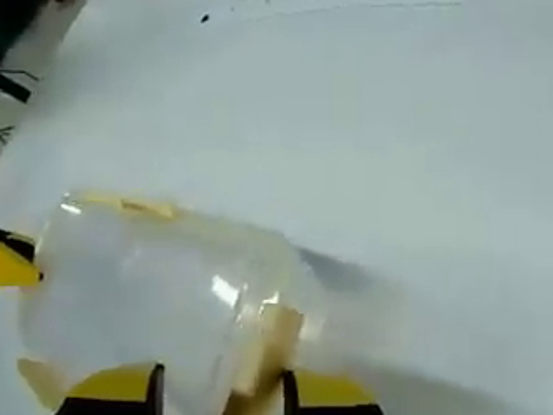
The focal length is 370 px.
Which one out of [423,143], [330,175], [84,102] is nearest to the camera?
[423,143]

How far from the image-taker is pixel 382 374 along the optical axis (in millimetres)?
156

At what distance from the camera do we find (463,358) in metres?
0.14

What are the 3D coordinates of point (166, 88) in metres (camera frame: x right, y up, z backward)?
(-0.102, 0.115, -0.328)

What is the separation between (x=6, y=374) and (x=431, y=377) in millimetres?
422

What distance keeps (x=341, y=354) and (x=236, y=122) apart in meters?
0.17

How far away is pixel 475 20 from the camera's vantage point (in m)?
0.19

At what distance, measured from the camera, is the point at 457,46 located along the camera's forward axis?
194 mm

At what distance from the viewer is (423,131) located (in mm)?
190

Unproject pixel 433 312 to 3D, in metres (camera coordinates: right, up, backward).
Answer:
(0.074, -0.048, -0.156)

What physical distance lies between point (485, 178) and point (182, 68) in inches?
10.96

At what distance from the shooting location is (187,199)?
25.7cm

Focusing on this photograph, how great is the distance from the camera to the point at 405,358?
0.504 ft

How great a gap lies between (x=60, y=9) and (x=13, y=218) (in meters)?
4.98

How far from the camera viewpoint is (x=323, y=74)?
23.8 centimetres

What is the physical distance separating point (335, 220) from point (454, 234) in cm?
6.4

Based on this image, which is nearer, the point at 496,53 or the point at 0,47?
the point at 496,53

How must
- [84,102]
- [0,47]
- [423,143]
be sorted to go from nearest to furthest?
1. [423,143]
2. [84,102]
3. [0,47]

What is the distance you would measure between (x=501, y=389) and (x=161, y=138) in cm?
29.9

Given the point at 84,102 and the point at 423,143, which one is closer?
the point at 423,143

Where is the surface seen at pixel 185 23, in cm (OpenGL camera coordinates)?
(-9.3, 20.3, -36.0)

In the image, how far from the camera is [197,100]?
0.968 ft
